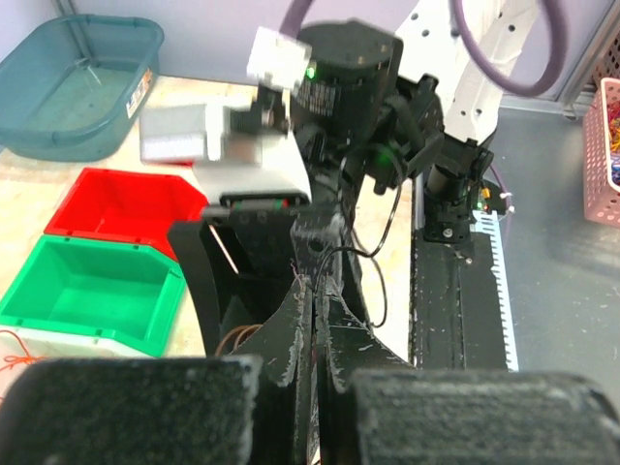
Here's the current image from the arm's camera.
Query: Give me the depth of the spot at pixel <67, 240>. (in meters) Leave out the unit.
Result: 0.518
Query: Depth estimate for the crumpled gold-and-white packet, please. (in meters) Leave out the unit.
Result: Not found.
Query: how far away is the white label from the camera in this shot
(in meters) Leave out the unit.
Result: 0.761
Query: I want to know how far the spot at pixel <469, 410> is from the spot at pixel <32, 66>. (in meters) Leave out the unit.
Result: 0.976
